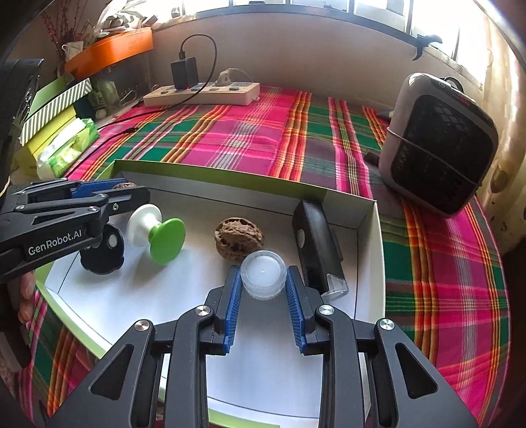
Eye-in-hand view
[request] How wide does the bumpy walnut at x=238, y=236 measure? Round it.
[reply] It measures about 3 centimetres.
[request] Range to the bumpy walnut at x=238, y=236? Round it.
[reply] 12 centimetres or so.
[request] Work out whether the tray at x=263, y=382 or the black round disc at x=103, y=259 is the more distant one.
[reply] The more distant is the black round disc.
